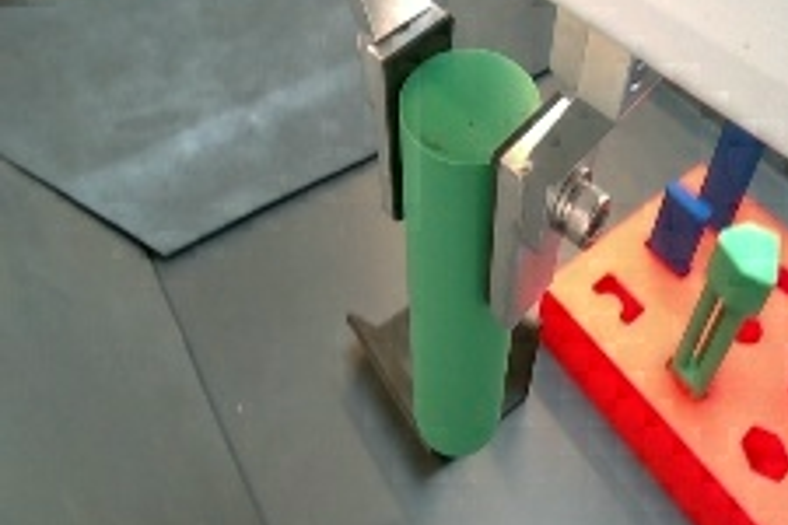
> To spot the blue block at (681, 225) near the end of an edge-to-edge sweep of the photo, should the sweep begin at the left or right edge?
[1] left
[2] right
[1]
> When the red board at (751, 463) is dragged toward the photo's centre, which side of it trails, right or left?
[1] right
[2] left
[1]
